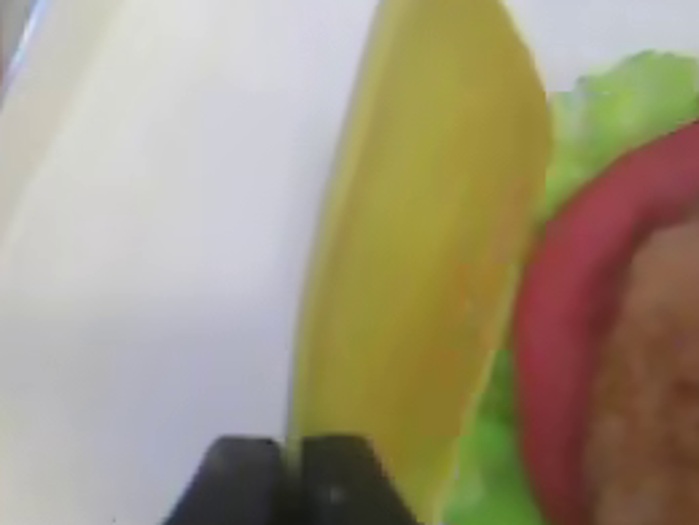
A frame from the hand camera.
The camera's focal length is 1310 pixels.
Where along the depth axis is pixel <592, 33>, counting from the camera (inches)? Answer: 9.5 inches.
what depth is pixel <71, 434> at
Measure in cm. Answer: Depth: 28.1 centimetres.
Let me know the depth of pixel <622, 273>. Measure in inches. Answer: That's 7.8 inches.
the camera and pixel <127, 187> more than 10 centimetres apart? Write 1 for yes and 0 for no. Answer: 1
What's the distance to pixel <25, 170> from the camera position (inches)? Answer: Somewhere near 11.1 inches.
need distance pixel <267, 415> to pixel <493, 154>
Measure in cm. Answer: Estimated: 8.8 centimetres.
